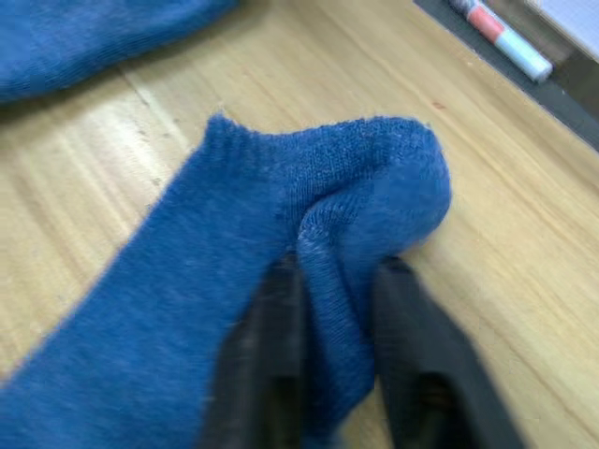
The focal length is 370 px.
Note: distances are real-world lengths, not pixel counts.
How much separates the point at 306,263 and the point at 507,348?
0.074 meters

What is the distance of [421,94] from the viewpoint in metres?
0.148

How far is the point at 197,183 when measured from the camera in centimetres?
10.8

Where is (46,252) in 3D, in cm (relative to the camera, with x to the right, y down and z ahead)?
(-8.1, 1.0, 11.4)

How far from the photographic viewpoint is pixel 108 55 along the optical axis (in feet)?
0.444

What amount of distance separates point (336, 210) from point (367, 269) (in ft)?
0.057

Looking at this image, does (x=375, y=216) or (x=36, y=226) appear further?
(x=36, y=226)

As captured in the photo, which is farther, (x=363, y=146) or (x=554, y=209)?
(x=554, y=209)

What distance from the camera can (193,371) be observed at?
89 millimetres

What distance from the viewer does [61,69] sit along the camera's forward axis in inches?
5.09

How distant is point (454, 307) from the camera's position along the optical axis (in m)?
0.118

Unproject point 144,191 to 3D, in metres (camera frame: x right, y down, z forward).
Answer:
(-0.053, -0.010, 0.124)

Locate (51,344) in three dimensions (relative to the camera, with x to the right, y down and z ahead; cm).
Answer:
(-6.3, 3.1, 9.0)

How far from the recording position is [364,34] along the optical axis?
15.7 cm

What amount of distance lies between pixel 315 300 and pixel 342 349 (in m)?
0.013

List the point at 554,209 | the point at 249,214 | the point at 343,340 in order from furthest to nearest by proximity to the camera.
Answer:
1. the point at 554,209
2. the point at 249,214
3. the point at 343,340

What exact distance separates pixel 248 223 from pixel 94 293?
45 mm

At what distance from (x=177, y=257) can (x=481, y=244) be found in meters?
0.100

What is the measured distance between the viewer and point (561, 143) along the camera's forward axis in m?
0.140

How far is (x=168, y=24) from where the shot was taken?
141 millimetres

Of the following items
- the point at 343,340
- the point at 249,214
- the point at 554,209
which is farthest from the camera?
the point at 554,209

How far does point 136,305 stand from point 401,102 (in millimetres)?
121

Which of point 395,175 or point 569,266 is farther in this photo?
point 569,266
